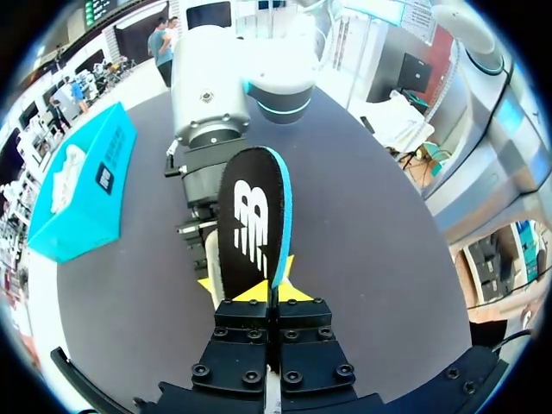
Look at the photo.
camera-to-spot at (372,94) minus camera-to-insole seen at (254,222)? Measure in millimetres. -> Something like 1211 mm.
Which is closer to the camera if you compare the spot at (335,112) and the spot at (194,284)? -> The spot at (194,284).
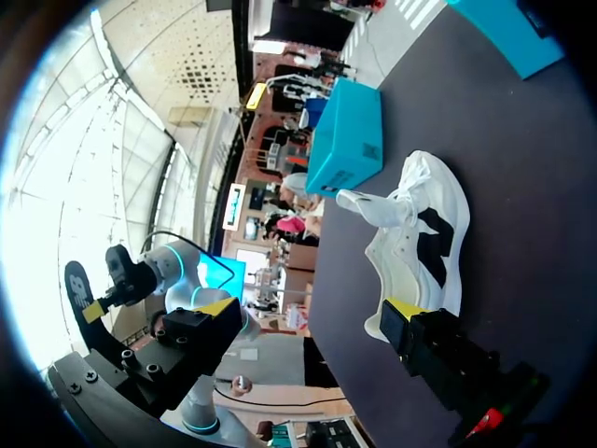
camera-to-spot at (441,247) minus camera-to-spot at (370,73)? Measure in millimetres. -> Something like -2146 mm.
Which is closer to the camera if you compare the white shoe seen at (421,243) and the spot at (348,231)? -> The white shoe seen at (421,243).
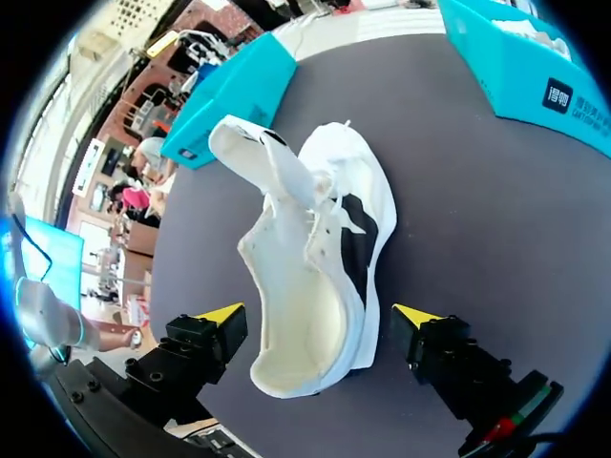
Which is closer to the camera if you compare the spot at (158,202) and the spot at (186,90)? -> The spot at (158,202).
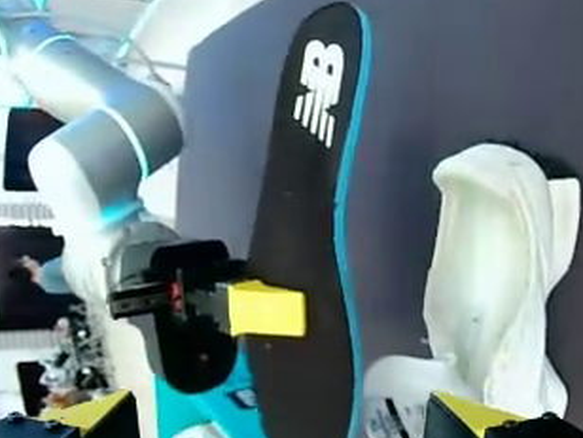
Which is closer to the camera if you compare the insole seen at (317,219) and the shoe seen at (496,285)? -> The insole.
